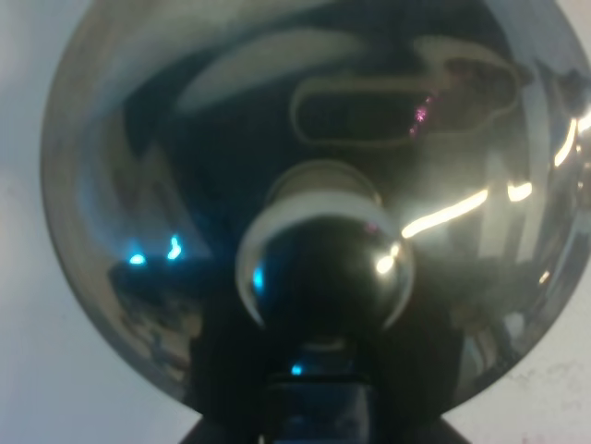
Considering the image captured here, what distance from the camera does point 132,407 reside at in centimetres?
23.5

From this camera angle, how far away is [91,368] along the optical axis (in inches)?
9.17

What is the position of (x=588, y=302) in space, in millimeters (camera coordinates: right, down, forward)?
(112, 32, 215)

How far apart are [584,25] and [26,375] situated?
0.827 feet

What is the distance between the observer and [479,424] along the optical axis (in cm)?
22.7

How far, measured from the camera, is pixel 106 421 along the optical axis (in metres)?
0.237

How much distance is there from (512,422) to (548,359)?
2.9 cm

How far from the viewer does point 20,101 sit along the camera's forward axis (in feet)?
0.699

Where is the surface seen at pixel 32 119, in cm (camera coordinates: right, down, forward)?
(-9.9, -3.7, 21.4)

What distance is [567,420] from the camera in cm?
22.5

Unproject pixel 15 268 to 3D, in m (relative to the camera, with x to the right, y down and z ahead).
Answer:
(-0.111, 0.020, 0.226)

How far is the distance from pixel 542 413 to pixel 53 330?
0.199 m

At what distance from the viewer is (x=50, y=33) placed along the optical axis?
0.208 m

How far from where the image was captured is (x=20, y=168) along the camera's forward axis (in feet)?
0.715

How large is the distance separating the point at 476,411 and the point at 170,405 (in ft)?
0.408

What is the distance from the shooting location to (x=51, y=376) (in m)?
0.234
